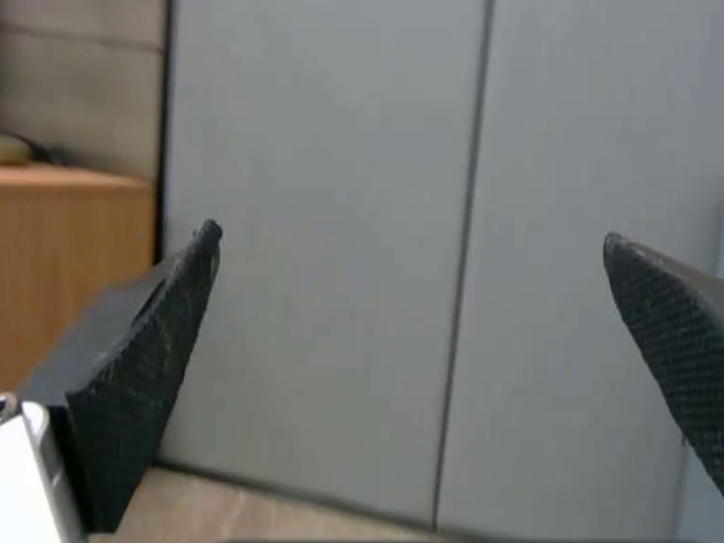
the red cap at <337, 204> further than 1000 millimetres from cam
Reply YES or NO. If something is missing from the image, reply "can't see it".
can't see it
